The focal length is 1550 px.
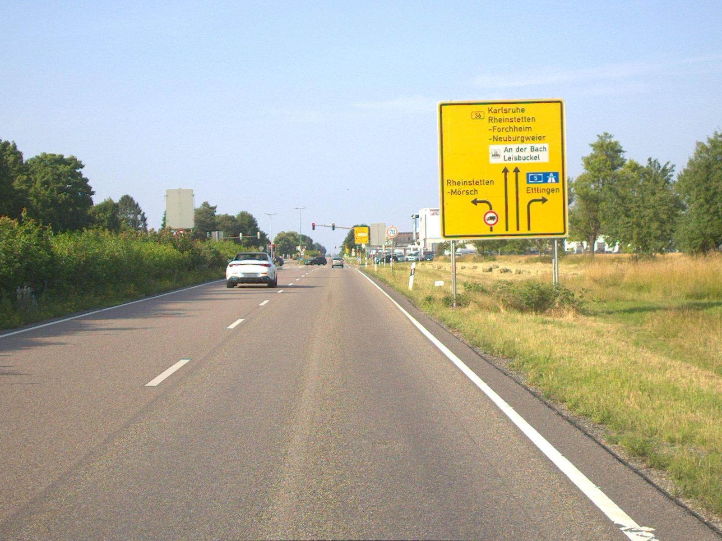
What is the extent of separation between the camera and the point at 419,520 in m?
8.75

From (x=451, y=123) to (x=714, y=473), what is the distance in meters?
26.0

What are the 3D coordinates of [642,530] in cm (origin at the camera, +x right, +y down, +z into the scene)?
(151, 139, 832)

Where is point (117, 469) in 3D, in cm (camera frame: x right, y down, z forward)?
(-167, 135, 1054)

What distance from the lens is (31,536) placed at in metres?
8.07

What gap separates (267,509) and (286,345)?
1501cm

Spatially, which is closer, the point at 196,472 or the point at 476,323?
the point at 196,472

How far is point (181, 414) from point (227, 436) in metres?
1.60

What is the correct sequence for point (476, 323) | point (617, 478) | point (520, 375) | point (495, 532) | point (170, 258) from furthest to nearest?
point (170, 258) > point (476, 323) > point (520, 375) > point (617, 478) > point (495, 532)

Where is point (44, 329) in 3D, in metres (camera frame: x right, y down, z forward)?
(-5.69, 1.06, 27.76)

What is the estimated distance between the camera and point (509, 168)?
120ft

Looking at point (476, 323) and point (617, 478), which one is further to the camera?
point (476, 323)

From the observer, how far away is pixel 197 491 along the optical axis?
9.68 metres

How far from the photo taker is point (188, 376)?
1782 centimetres

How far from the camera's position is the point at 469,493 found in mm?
9530

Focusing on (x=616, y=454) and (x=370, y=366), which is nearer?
(x=616, y=454)

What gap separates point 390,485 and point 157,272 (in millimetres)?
39910

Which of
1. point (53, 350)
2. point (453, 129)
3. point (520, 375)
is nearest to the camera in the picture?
point (520, 375)

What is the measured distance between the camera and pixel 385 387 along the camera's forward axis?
16492mm

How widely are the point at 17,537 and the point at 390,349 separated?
14.9 metres

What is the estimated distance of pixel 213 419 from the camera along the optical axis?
13528 millimetres

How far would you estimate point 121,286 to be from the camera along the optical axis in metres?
42.4

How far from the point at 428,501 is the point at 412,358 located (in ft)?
37.4
